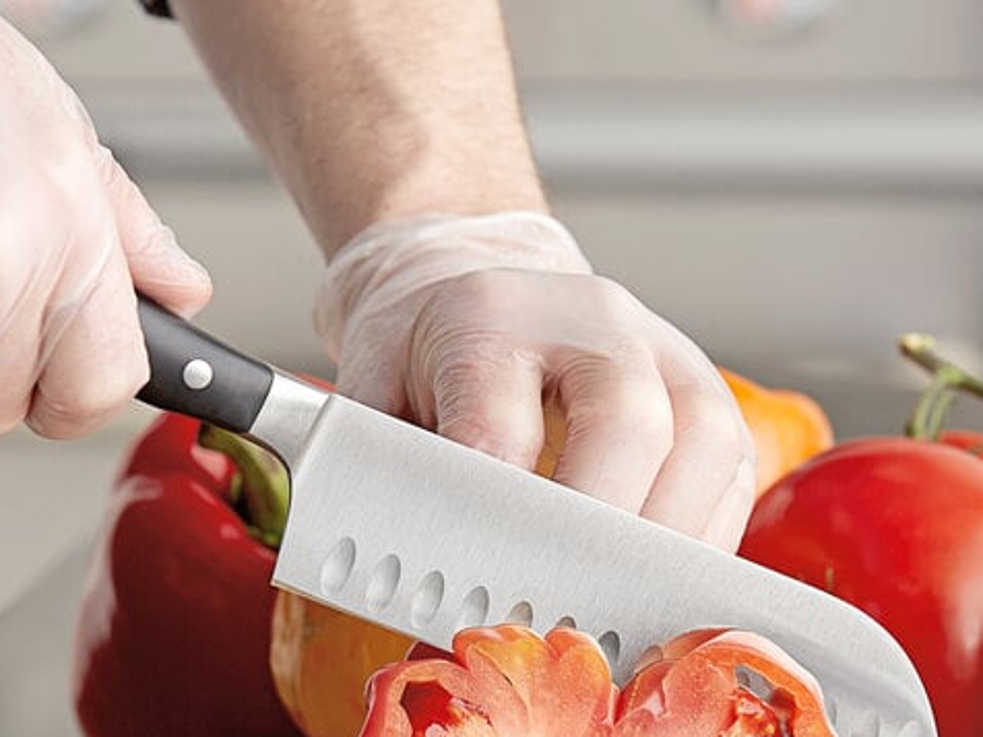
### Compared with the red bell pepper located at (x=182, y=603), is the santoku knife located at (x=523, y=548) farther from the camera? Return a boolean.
false

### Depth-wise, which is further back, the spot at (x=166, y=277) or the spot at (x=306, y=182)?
The spot at (x=306, y=182) is more distant.

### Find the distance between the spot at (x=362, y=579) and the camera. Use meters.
Its depth is about 0.92 m.

